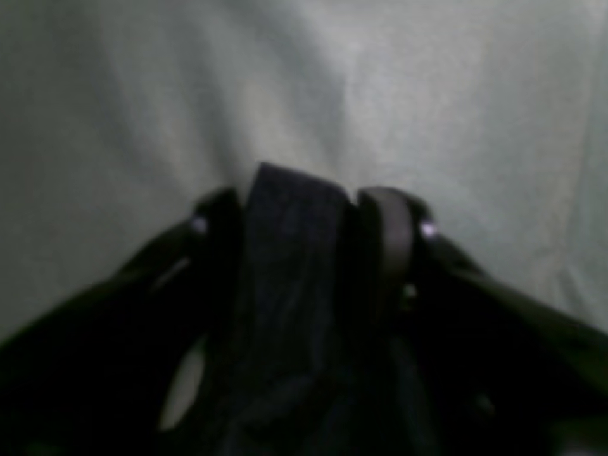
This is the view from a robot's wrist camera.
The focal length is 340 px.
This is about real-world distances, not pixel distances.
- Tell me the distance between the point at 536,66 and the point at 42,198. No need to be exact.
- In the real scene, the point at 536,66 and the point at 42,198 are separated by 0.19 m, point to point.
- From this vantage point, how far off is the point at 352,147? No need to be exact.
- The range from the camera to the point at 352,147 is 0.12 m.
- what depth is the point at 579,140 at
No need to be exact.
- In this image, the depth of the point at 579,140 is roughly 0.13 m.
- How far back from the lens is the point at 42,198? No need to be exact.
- The photo places the point at 42,198 at a depth of 0.11 m.
